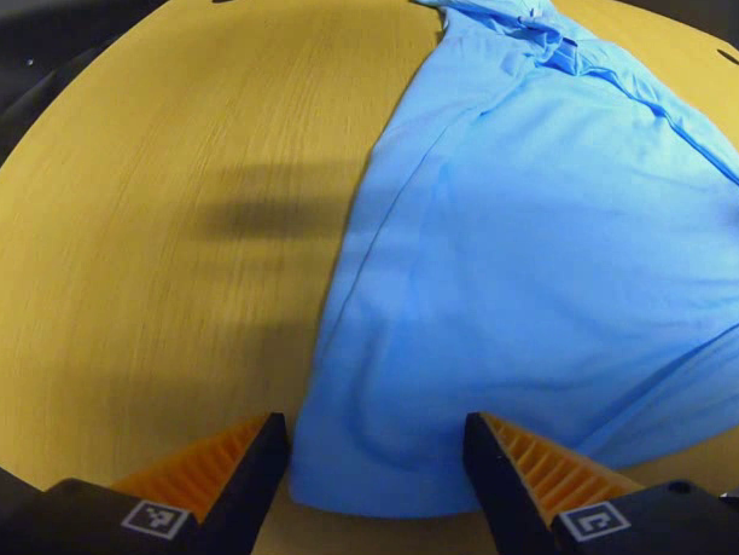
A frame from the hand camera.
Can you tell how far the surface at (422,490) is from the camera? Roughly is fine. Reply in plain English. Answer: The camera sees the surface at (422,490) at a depth of 0.12 m.
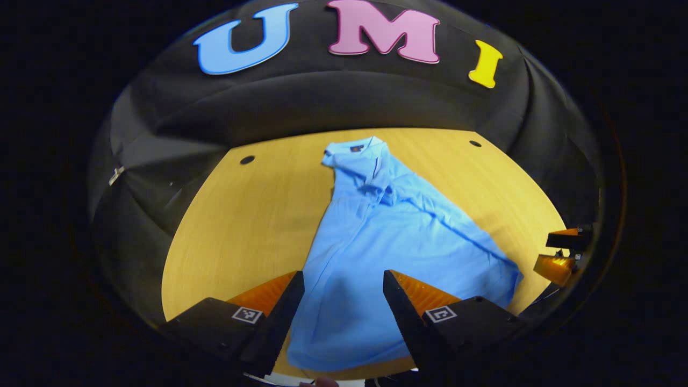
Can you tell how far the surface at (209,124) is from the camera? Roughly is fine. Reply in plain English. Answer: The camera sees the surface at (209,124) at a depth of 0.40 m.
